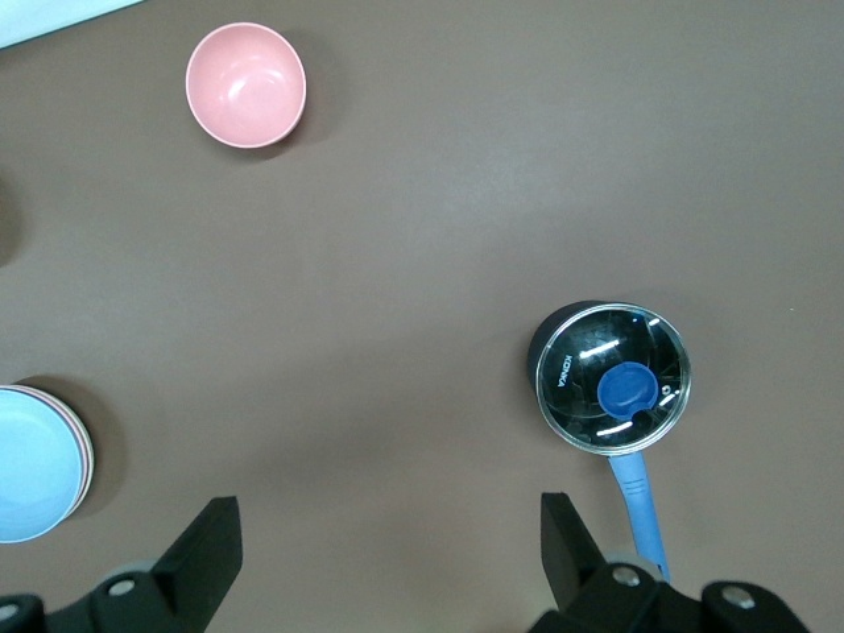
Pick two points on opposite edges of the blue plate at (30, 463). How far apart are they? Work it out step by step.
True span ≈ 16.8 cm
Edges: (41, 402), (41, 534)
Span in the image = 534 − 402 = 132 px
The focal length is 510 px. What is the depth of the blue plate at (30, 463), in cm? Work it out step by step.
Distance = focal length × true span ÷ span in the image = 510 × 16.8 ÷ 132 = 64.9 cm
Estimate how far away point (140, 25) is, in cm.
61.2
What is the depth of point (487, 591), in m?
0.682
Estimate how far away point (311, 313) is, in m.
0.647
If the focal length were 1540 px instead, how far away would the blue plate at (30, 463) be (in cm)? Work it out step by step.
Distance = focal length × true span ÷ span in the image = 1540 × 16.8 ÷ 132 = 196.0 cm
